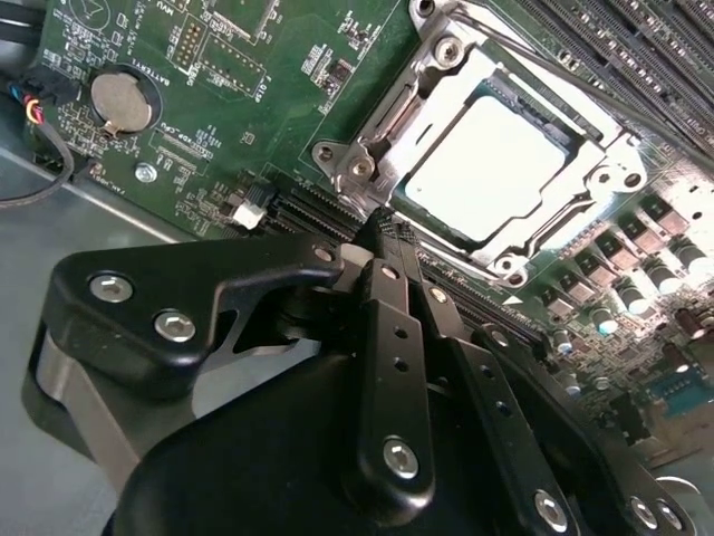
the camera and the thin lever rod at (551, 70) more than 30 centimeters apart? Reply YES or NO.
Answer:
NO
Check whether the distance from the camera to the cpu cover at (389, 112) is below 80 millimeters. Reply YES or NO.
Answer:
NO
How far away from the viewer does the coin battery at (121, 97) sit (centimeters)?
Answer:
That's 14.5 centimeters.
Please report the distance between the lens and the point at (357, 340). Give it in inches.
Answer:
Roughly 3.6 inches.
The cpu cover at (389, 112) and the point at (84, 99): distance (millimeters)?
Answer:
I get 106 millimeters.
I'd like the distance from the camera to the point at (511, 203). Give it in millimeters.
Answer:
Approximately 157 millimeters.
